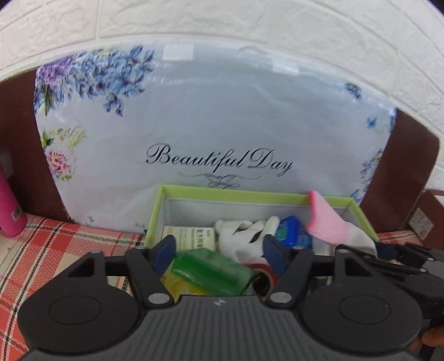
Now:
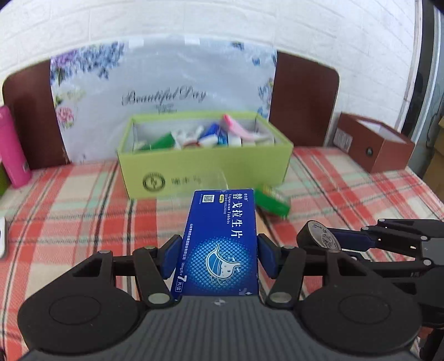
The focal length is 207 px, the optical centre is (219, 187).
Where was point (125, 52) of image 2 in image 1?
[156, 69]
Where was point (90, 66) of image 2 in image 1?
[91, 88]
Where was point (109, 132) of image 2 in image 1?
[126, 199]
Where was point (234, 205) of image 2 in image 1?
out of view
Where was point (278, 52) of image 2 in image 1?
[397, 110]
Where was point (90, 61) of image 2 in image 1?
[91, 79]
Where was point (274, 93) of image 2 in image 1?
[377, 169]
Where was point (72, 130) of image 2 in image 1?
[71, 185]
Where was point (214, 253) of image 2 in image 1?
out of view
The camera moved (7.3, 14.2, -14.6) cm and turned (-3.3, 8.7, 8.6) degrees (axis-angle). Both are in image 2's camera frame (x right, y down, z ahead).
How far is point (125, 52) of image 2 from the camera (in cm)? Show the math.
In image 1: (156, 69)
Lens distortion: too large to triangulate
Estimated depth ≈ 29.8 cm
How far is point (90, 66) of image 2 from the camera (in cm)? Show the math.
In image 1: (91, 88)
Lens distortion: too large to triangulate
Estimated depth ≈ 28.7 cm
